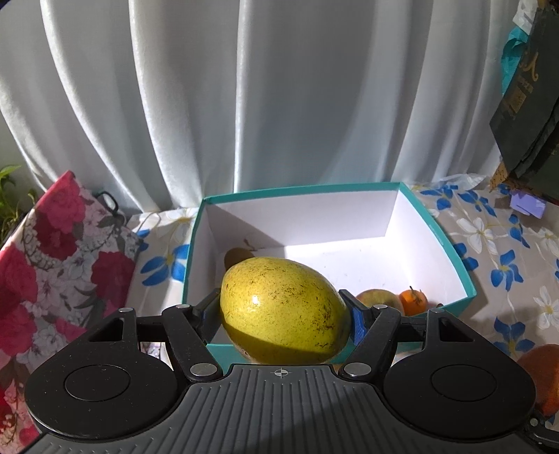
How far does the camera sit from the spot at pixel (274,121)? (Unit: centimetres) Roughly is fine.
40 cm
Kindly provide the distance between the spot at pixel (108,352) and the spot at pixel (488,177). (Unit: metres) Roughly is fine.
0.78 m
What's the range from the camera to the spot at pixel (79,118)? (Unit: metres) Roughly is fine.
0.30 m
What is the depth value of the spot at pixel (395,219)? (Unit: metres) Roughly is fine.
0.38 m
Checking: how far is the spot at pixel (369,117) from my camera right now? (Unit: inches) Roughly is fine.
17 in
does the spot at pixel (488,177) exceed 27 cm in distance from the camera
yes
